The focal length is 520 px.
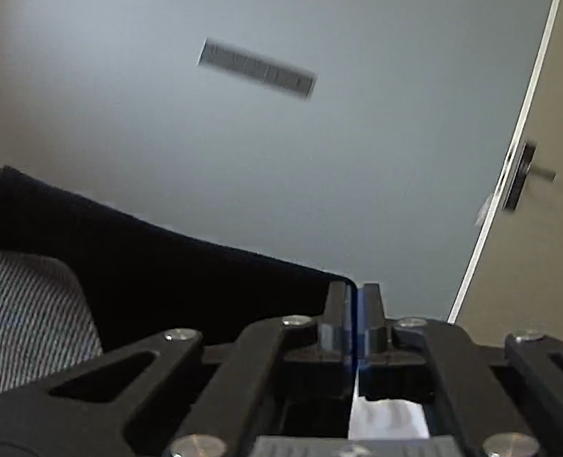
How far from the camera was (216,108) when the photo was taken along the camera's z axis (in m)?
1.889

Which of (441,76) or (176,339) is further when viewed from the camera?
(441,76)

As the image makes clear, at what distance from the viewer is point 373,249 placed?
1922 millimetres

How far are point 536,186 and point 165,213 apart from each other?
4.396 feet

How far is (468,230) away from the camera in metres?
1.866

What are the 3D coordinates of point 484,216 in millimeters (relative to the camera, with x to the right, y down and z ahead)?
(734, -37, 1845)

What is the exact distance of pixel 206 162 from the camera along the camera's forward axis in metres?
1.915

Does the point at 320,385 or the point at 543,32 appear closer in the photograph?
the point at 320,385

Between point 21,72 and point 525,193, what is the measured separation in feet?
6.408

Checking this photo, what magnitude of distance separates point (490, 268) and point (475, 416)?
6.109 ft

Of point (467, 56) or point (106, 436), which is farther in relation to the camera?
point (467, 56)

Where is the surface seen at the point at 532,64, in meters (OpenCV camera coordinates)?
(0.933, -0.604, 1.772)

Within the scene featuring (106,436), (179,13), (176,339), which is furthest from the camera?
(179,13)

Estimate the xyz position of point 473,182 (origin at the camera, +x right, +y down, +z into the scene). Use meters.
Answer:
(0.693, -0.160, 1.849)

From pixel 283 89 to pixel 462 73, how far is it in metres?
0.659

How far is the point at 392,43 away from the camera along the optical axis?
182.5 centimetres

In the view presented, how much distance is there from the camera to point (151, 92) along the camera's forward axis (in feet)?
6.168

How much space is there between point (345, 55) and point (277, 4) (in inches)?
12.35

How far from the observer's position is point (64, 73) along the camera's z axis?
1865mm

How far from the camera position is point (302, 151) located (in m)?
1.903

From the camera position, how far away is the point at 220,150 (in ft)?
6.264

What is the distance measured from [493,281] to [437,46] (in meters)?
0.882

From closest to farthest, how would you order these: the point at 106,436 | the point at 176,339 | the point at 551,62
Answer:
the point at 106,436, the point at 176,339, the point at 551,62
